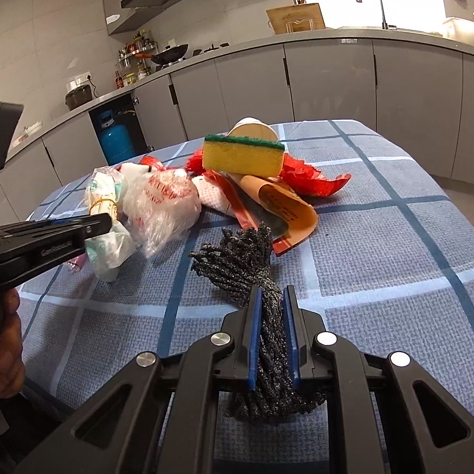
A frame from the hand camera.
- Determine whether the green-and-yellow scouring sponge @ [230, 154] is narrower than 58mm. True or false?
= True
